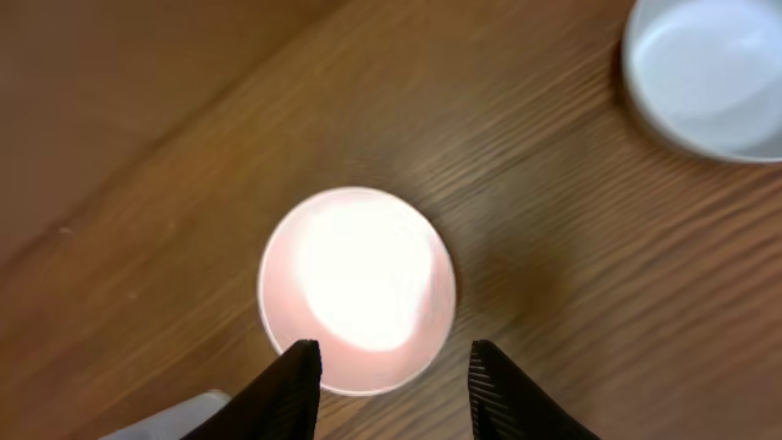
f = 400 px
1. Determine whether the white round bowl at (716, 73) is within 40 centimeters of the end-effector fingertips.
Yes
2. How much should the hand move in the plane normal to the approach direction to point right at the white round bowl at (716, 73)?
Right 19.6 centimeters, then up 5.2 centimeters
